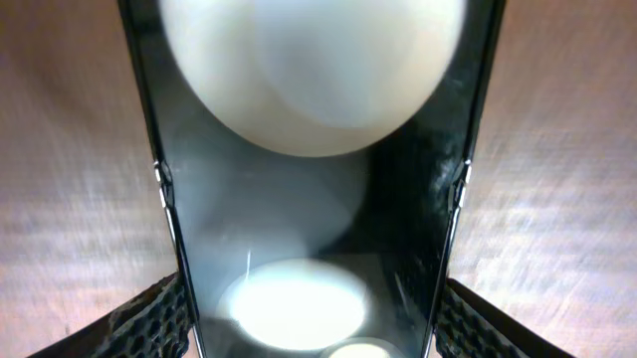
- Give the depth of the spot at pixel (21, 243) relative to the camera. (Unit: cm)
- 9.1 cm.
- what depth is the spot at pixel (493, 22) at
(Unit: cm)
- 6.6 cm.
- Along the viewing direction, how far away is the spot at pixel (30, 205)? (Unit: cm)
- 8.6 cm.
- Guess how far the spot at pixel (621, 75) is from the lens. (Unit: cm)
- 7.3 cm.
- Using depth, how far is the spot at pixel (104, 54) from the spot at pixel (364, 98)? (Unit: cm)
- 5.8 cm.
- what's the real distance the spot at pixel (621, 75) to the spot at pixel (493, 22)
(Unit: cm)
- 3.5 cm.
